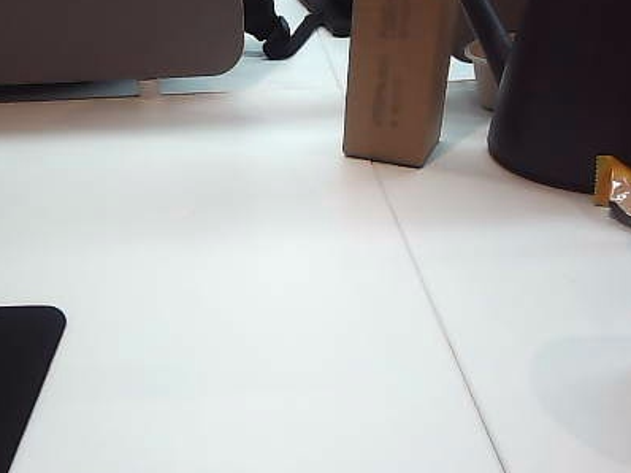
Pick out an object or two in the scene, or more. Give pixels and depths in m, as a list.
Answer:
- cardboard box [405, 18]: 0.526 m

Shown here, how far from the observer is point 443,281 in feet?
1.441

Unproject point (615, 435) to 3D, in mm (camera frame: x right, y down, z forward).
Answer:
(131, 87, 327)

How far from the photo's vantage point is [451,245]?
47.9 centimetres

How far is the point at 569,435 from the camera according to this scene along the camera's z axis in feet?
1.073

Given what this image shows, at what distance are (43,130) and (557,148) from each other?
0.458 meters

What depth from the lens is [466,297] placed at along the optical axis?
42.3 centimetres

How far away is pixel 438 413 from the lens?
338 mm

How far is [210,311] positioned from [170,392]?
0.233ft

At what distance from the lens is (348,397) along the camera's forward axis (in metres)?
0.347

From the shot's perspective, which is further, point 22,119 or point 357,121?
point 22,119

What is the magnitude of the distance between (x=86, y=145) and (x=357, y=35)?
0.267 meters

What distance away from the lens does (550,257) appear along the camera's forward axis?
464mm

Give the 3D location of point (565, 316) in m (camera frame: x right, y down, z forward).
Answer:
(0.136, 0.044, 0.407)

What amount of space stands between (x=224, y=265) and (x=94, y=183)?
0.576ft

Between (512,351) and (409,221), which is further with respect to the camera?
(409,221)

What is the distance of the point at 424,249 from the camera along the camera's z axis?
0.473 metres

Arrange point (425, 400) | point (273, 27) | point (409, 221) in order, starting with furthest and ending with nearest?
point (273, 27), point (409, 221), point (425, 400)
